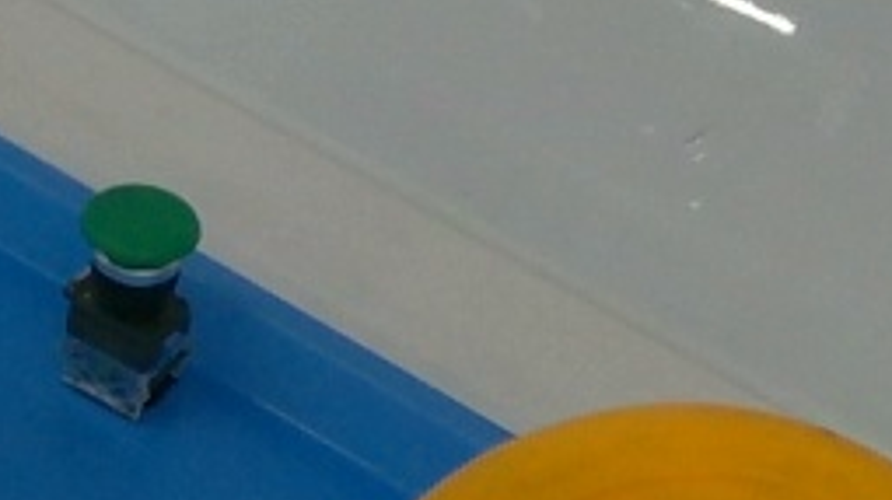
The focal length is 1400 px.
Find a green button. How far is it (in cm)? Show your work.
Pixel: (138, 229)
Edge pixels: (82, 229), (201, 229)
Span in the image = 201 - 82 = 119 px
Actual span: about 3.7 cm
Distance = focal length * actual span / span in the image = 1400 * 3.7 / 119 = 43.5 cm
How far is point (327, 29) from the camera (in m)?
0.635
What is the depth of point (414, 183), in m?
0.633
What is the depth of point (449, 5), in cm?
61.2
